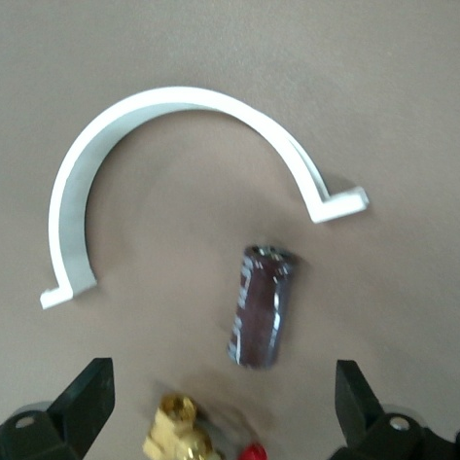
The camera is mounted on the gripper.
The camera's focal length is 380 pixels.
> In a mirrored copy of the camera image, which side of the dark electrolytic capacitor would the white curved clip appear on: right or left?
right
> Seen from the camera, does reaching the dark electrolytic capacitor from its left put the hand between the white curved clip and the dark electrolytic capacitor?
yes
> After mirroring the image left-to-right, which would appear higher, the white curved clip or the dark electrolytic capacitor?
the white curved clip
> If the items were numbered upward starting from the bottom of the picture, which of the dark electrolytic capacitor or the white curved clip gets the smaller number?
the dark electrolytic capacitor
